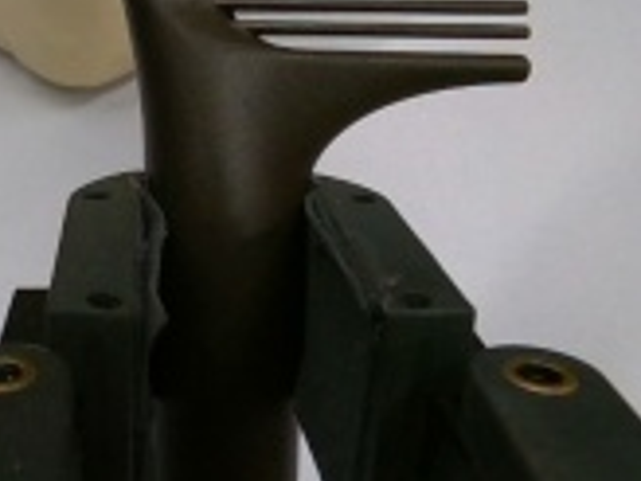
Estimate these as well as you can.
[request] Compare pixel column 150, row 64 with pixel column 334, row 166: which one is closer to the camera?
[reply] pixel column 150, row 64
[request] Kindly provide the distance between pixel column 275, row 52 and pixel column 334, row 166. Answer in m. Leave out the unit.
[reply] 0.171
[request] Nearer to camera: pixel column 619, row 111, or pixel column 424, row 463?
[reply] pixel column 424, row 463
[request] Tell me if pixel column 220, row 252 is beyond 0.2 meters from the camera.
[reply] No
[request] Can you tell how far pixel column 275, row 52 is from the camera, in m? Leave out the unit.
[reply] 0.099
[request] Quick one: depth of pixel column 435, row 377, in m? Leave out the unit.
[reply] 0.082
